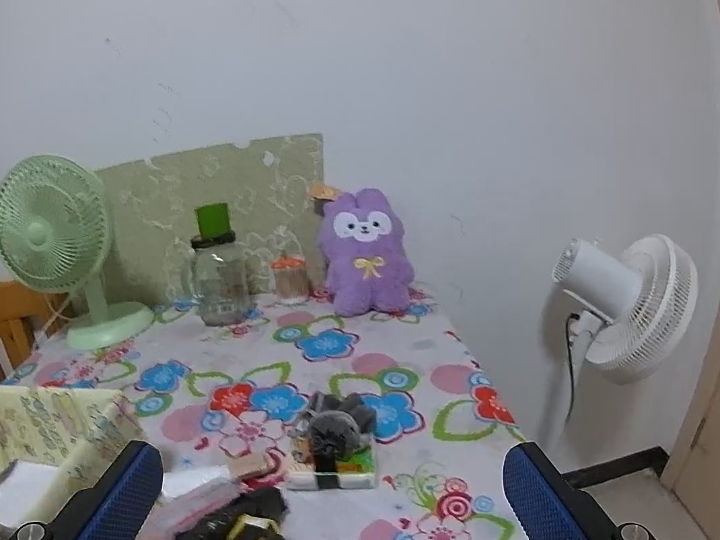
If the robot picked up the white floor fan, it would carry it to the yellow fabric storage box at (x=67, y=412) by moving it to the left in the frame.
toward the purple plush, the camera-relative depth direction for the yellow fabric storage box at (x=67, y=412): farther
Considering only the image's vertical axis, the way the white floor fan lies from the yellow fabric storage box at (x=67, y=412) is up.
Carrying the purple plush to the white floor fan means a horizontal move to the right in the frame.
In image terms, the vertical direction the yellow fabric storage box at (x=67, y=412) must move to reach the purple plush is up.
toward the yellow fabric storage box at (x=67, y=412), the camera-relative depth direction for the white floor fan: closer
